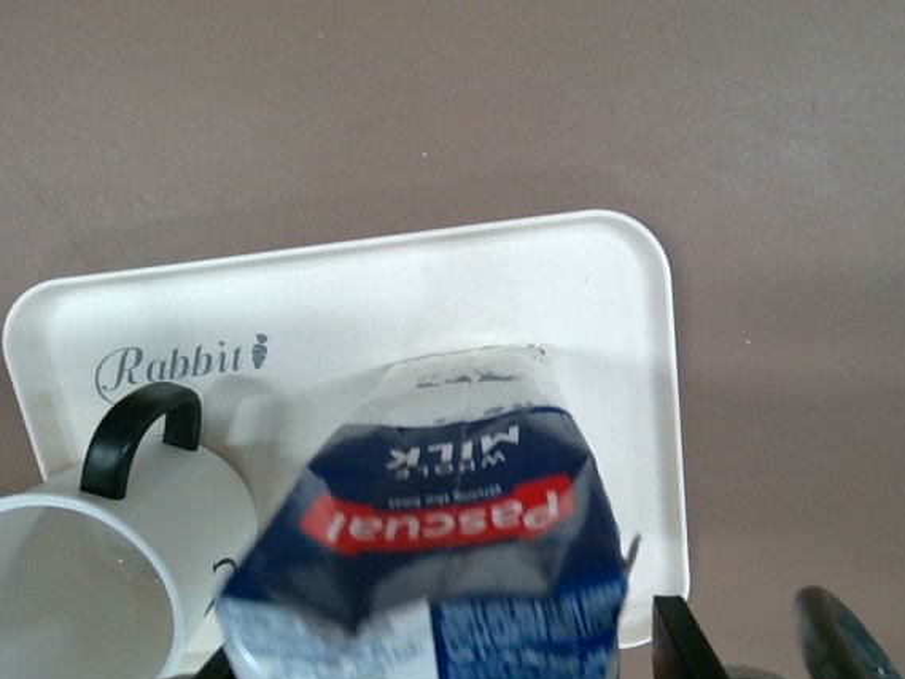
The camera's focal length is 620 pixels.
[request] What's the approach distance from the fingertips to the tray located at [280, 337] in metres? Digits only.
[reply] 0.135
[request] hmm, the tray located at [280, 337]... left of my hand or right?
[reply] left
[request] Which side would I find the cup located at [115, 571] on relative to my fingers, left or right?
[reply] left
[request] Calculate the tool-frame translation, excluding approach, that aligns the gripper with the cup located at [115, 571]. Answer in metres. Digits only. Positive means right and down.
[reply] (-0.181, 0.047)
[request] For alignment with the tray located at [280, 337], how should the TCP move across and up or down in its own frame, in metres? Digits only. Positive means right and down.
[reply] (-0.097, -0.066)
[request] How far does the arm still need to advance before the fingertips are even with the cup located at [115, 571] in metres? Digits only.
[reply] 0.130
